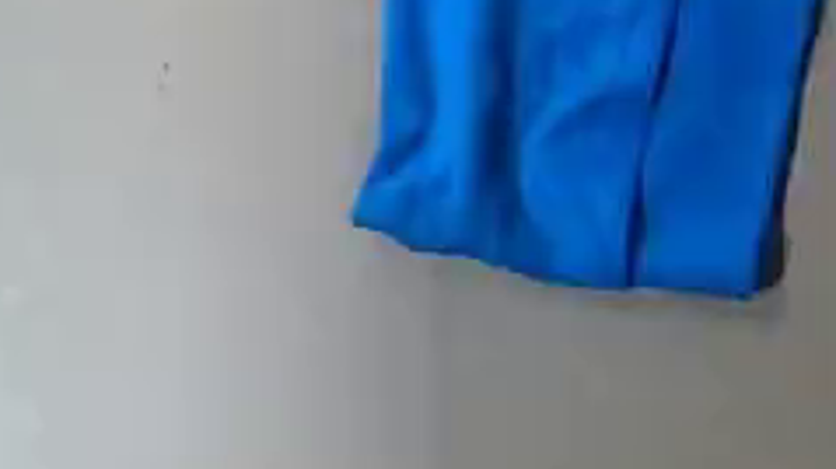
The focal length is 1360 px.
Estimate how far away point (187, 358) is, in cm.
58.2
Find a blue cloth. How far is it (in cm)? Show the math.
Position in the image: (592, 92)
Opposite edges: (386, 28), (806, 76)
Apparent size = √((806 − 386)² + (76 − 28)²) = 423 px
Actual size ≈ 17.1 cm
Distance = focal length × actual size / apparent size = 1360 × 17.1 / 423 = 55.0 cm
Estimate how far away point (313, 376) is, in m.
0.582
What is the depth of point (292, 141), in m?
0.565
